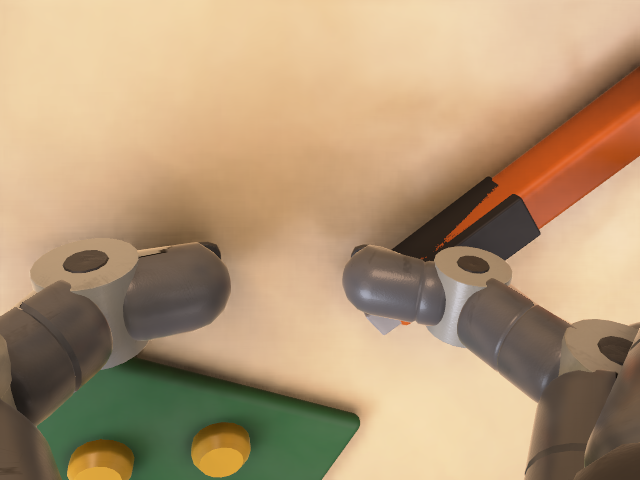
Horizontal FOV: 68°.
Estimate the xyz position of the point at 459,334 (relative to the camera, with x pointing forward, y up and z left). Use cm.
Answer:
(12.8, -2.5, -3.8)

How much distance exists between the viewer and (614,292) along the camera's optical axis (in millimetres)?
202

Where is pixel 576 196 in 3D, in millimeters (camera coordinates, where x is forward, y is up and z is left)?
(152, 14, -82)

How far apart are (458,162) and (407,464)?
149 millimetres

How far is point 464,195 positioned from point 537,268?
5.0 cm

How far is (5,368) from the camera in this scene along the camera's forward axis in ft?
0.30

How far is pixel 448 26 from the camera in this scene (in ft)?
0.45

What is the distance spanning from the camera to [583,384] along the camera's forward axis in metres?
0.10

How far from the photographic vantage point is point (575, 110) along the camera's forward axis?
159mm

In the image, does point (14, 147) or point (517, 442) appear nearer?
point (14, 147)

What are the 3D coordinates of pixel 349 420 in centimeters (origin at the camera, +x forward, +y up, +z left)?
(19.5, -7.4, -1.2)

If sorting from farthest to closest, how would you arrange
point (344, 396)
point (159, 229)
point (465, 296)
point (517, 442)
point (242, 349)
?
point (517, 442), point (344, 396), point (242, 349), point (159, 229), point (465, 296)

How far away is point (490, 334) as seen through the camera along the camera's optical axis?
118 mm

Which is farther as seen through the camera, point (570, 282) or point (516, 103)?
point (570, 282)

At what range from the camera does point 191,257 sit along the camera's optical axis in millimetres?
128

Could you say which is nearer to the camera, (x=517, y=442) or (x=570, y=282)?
(x=570, y=282)

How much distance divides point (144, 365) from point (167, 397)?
0.01 meters

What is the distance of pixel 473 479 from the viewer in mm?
243

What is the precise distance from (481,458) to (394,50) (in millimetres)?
199

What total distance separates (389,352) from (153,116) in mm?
124

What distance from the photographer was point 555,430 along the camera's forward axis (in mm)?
88

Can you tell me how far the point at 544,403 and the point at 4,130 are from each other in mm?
148

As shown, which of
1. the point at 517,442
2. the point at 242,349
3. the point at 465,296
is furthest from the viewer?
the point at 517,442
